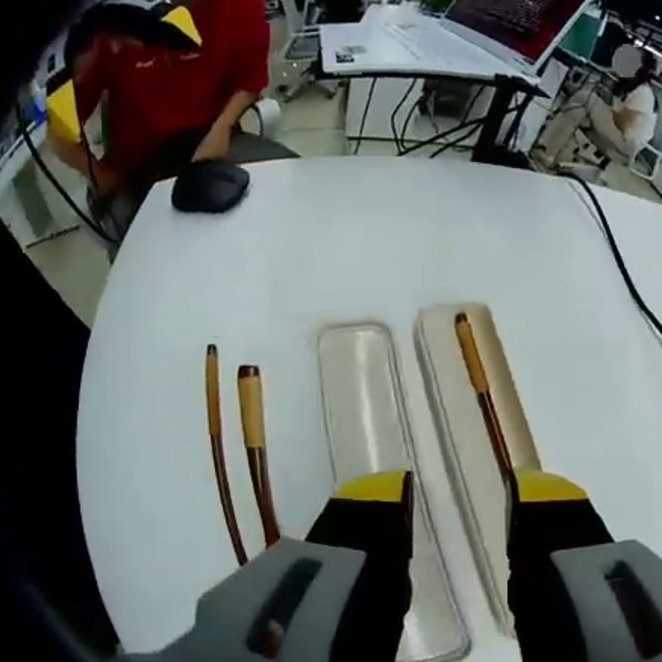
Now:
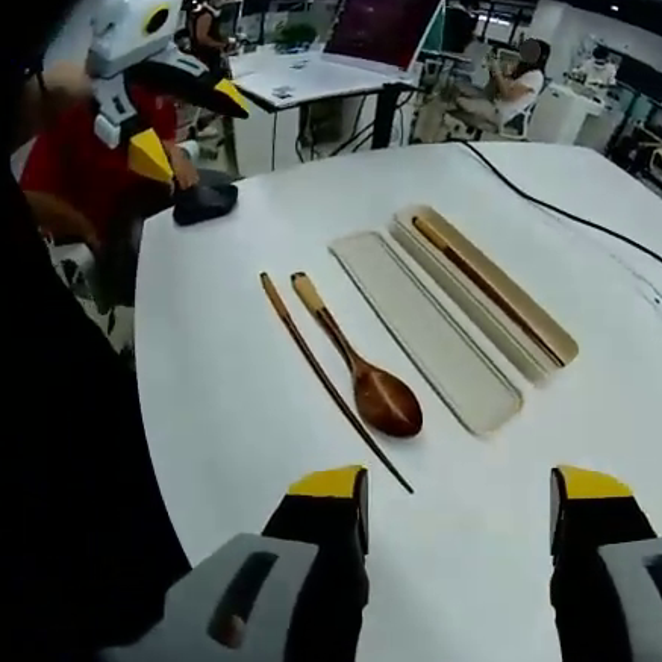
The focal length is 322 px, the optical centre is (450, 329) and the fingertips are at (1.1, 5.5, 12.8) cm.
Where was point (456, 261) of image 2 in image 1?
[488, 416]
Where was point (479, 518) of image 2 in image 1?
out of view
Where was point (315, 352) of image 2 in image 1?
[234, 498]
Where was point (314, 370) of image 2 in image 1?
[225, 519]
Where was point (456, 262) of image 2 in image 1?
[487, 419]
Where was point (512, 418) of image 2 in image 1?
out of view
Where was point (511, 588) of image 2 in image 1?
out of view
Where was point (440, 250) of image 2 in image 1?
[474, 390]
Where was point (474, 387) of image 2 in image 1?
[419, 601]
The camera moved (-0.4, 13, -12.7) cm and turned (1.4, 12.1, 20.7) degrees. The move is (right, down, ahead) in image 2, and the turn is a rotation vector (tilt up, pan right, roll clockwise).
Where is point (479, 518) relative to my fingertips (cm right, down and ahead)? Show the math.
Same point in image 1: out of view, so can't triangulate
Depth ≈ 19.1 cm
Right of the camera ≈ 1.9 cm
Down from the camera ≈ 12.9 cm
Offset = (right, down, depth) - fingertips = (1.9, 12.9, 19.1) - (1.1, 5.5, 12.8) = (0.8, 7.4, 6.3) cm
Is that point where the fingertips would close? no
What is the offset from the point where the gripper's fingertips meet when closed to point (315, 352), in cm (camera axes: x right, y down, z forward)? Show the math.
Same point in image 1: (234, 498)
Lens distortion: too large to triangulate
Depth ≈ 23.9 cm
Right of the camera ≈ -10.8 cm
Down from the camera ≈ 1.8 cm
Offset = (right, down, depth) - fingertips = (-10.8, 1.8, 23.9) - (1.1, 5.5, 12.8) = (-11.9, -3.7, 11.1) cm
Is that point where the fingertips would close? no
